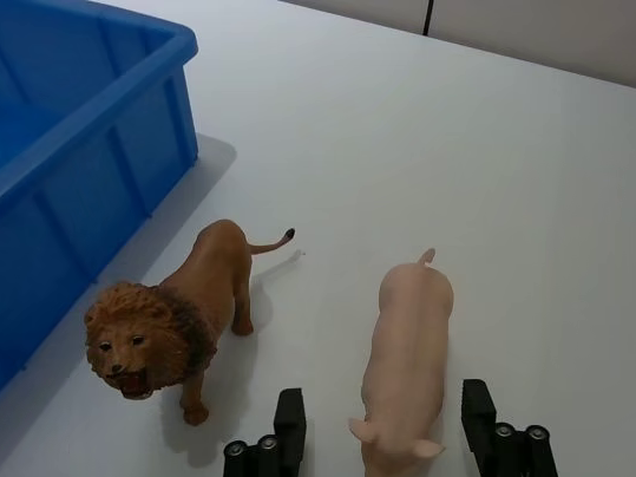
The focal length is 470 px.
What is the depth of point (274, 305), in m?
0.22
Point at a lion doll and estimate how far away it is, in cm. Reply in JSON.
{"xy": [172, 320], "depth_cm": 13.8}
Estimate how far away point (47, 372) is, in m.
0.19
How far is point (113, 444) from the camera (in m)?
0.17
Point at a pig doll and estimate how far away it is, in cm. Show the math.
Position in the image: (407, 337)
Endpoints: (366, 369), (445, 375)
Span in the image = sqrt((445 - 366)^2 + (375 - 369)^2) = 79 px
Real span: about 3.0 cm
Distance from the camera = focal length * real span / span in the image = 470 * 3.0 / 79 = 17.8 cm
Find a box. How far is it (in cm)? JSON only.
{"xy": [102, 155], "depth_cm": 19.6}
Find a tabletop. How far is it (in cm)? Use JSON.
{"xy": [561, 213], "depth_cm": 28.6}
